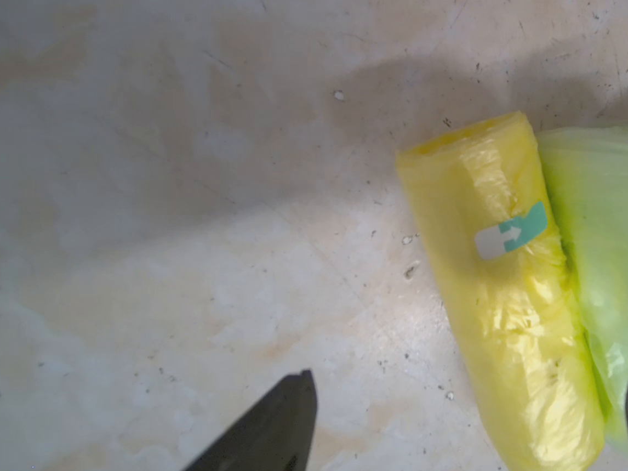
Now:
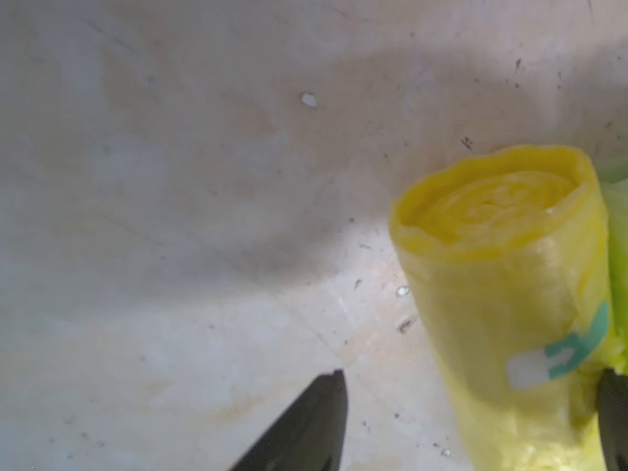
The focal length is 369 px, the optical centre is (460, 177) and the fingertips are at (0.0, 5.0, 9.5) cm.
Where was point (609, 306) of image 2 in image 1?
[547, 208]
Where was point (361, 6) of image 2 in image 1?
[372, 34]
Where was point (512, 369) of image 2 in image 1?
[478, 242]
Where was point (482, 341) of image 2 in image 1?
[456, 223]
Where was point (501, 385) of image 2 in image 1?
[473, 258]
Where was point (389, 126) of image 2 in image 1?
[393, 112]
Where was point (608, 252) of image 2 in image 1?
[541, 171]
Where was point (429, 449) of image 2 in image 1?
[435, 392]
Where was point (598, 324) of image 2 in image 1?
[537, 213]
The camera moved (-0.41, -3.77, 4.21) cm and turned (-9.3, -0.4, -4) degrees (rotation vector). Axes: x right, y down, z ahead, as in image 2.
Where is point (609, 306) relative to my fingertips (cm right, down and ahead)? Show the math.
Same point in image 1: (547, 208)
Lens distortion: small
With the camera's turn undone = (547, 208) rotated by (9.3, 0.4, 4) degrees = (549, 154)
Disparity in y = 154 - 306 = -152 px
Pixels from centre = 154 - 177 = -23 px
Depth = (focal length * move down - pixels from centre * move ahead) / disparity = (369 * (-3.77) - (-23) * 4.21) / (-152) = (-1391.13 - (-96.83)) / (-152) = -1294.3 / (-152) = 8.5 cm
Right of the camera: about 3.4 cm
Down from the camera: about 2.8 cm
From the fingertips = (right, down, depth) - fingertips = (3.4, 2.8, 8.5) - (0.0, 5.0, 9.5) = (3.4, -2.2, -1.0) cm
Is that point where the fingertips would close? no
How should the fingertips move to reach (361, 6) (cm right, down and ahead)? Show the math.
Same point in image 1: (372, 34)
Lens distortion: small, but non-square pixels can throw off triangulation
Depth by eye: about 9.3 cm
Right of the camera: about -2.5 cm
Down from the camera: about -4.0 cm
From the fingertips = (right, down, depth) - fingertips = (-2.5, -4.0, 9.3) - (0.0, 5.0, 9.5) = (-2.5, -9.0, -0.2) cm
Is that point where the fingertips would close? no
